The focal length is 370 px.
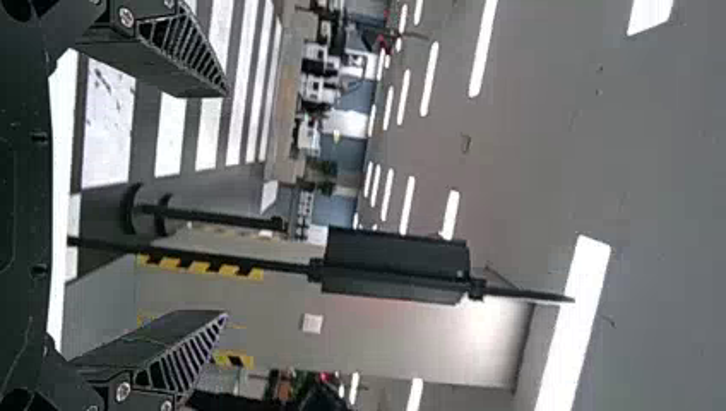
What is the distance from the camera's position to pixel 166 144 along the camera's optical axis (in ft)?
8.376

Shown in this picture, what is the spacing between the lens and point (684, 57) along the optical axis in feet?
5.730

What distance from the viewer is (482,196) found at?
3848 mm

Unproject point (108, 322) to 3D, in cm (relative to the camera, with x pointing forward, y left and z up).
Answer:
(210.6, 146.1, -68.3)

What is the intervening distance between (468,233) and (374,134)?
26.678 feet

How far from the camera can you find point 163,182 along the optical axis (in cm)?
260.4

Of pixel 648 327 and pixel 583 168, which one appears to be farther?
pixel 583 168

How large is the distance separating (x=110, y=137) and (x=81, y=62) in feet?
1.344

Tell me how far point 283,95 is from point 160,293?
17.937ft

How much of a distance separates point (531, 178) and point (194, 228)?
113.86 inches

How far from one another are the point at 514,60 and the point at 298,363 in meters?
3.296

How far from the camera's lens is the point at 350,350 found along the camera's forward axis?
255.0cm

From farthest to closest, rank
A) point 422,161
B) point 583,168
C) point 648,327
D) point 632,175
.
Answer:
point 422,161, point 583,168, point 632,175, point 648,327

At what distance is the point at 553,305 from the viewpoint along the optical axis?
7.953 feet

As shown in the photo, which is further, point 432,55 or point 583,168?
point 432,55

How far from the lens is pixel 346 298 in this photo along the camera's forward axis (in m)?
2.506

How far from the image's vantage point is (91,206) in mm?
1818

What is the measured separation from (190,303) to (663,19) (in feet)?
10.369

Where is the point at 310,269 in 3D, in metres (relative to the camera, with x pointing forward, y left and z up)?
(1.676, 0.237, -0.297)

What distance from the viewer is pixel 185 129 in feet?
9.303

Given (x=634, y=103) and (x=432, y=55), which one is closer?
(x=634, y=103)

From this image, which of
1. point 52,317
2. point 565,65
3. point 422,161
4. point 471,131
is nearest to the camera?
point 52,317

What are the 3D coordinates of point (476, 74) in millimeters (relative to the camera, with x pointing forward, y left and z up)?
(4427, -1360, 1557)
